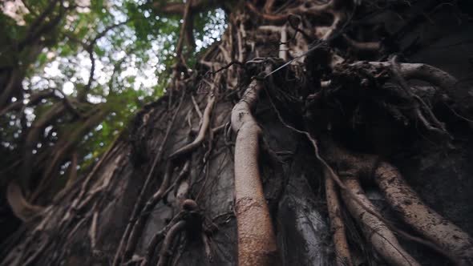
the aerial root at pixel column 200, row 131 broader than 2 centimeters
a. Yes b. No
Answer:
a.
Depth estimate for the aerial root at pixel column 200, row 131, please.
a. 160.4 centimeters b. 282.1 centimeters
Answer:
b.
